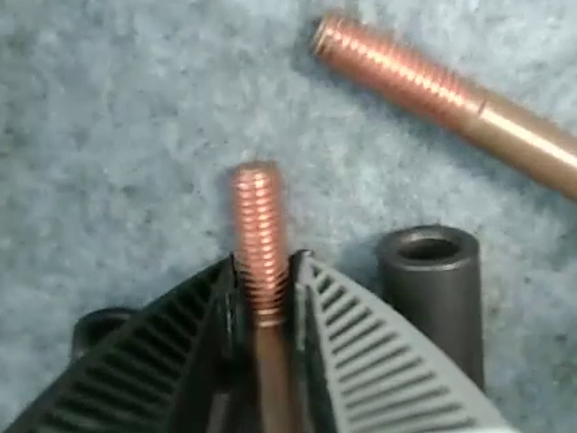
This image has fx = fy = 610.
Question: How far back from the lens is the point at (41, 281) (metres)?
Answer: Looks like 0.126 m.

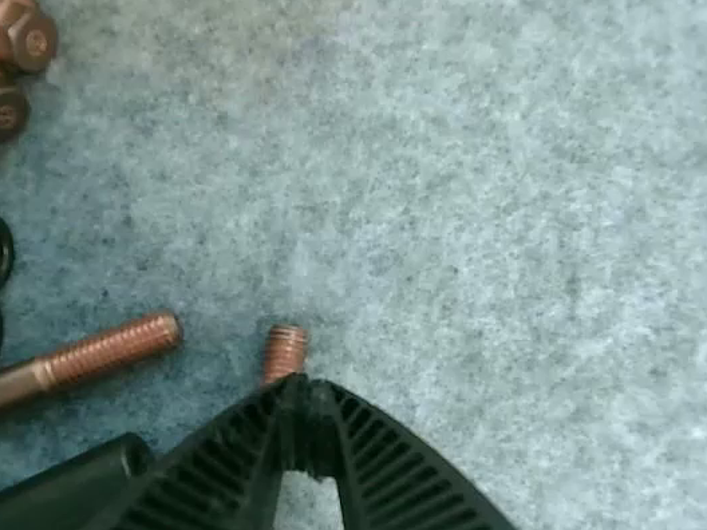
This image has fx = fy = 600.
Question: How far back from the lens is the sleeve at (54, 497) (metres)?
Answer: Looks like 0.118 m.

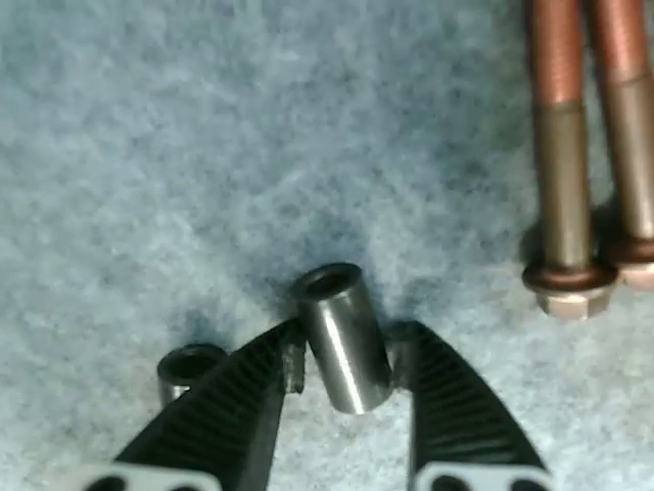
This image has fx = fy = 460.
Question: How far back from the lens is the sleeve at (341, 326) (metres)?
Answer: Looks like 0.102 m.

